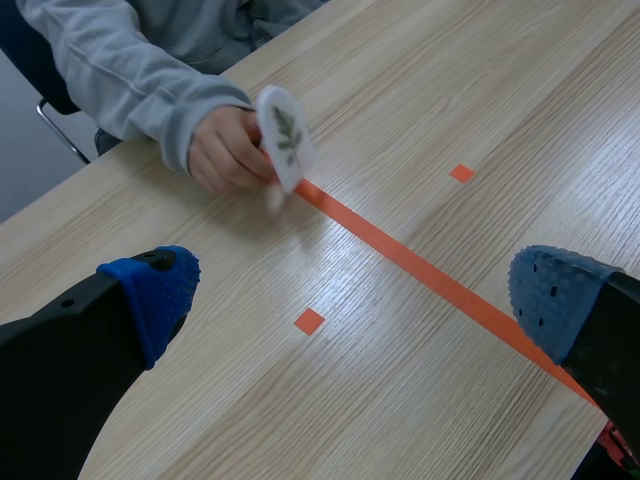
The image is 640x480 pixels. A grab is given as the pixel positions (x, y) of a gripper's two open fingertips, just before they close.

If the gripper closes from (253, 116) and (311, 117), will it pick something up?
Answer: Yes

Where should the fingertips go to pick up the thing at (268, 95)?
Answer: [[253, 117], [307, 121]]

